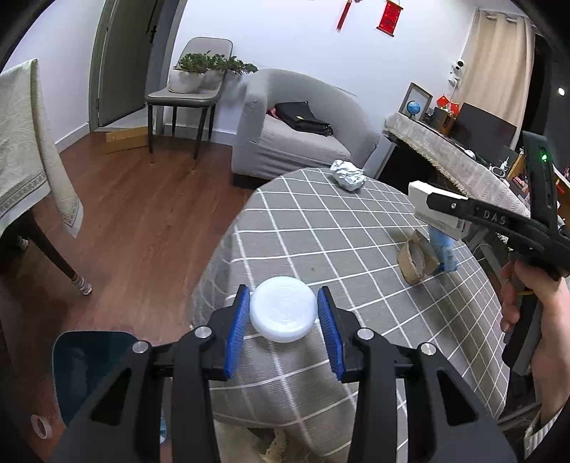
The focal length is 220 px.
Q1. The crumpled foil ball width?
[A] 0.042 m
[B] 0.060 m
A1. [B] 0.060 m

Q2. How far is the grey checked cloth from where the picture was taken?
[A] 0.128 m
[B] 0.062 m
[C] 0.030 m
[D] 0.266 m
A2. [D] 0.266 m

Q3. I want to know how far the white round plastic lid is from the camera.
[A] 0.203 m
[B] 0.616 m
[C] 0.116 m
[D] 0.354 m
A3. [C] 0.116 m

Q4. Determine whether the cluttered desk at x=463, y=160 or the crumpled foil ball is closer to the camera.
[A] the cluttered desk
[B] the crumpled foil ball
A4. [B] the crumpled foil ball

